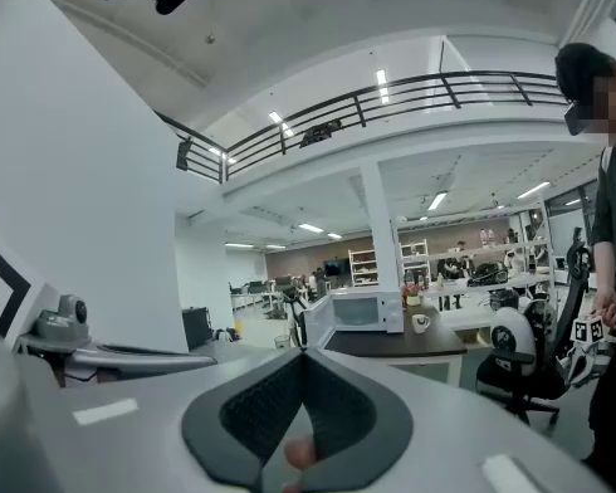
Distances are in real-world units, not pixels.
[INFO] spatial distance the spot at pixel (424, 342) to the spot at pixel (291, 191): 8.1 ft
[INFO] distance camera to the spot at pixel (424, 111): 6.8 ft
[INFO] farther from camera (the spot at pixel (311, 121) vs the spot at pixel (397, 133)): The spot at pixel (311, 121)
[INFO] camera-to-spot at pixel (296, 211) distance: 14.3 ft
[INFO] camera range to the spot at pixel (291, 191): 8.9 ft
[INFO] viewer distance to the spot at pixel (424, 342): 2.5 ft
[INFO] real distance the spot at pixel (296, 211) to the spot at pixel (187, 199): 7.6 ft
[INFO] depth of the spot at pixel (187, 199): 8.7 ft
